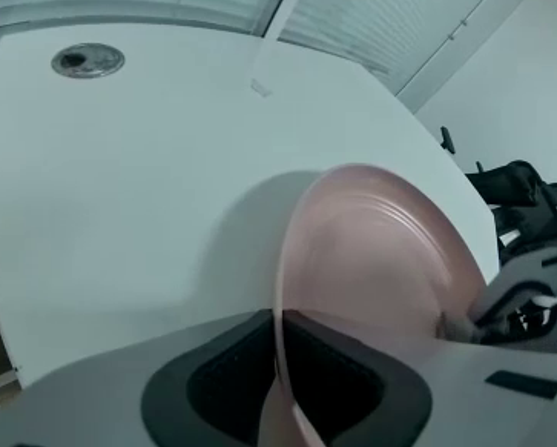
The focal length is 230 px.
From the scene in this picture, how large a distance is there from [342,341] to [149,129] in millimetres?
169

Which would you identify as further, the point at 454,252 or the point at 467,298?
the point at 454,252

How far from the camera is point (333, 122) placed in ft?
0.91

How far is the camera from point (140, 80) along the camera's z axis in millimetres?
157

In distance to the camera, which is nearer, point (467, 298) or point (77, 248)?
point (77, 248)

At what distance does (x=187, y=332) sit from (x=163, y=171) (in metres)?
0.10

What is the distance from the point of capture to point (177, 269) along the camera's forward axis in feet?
0.37

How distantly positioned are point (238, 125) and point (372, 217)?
0.461ft

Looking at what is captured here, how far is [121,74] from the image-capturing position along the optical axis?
15.0 centimetres

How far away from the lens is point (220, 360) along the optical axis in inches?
2.71

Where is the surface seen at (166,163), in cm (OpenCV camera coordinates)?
(-7.3, -3.8, 13.8)

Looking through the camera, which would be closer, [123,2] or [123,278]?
[123,278]

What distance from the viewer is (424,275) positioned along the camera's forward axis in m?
0.20

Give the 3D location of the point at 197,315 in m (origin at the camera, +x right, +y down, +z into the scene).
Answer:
(-0.040, 0.046, 0.109)

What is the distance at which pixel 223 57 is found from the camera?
234 mm

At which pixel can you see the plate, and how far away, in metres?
(387,254), 0.188 metres

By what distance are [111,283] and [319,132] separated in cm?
23.6

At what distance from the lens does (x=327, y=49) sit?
0.47 metres
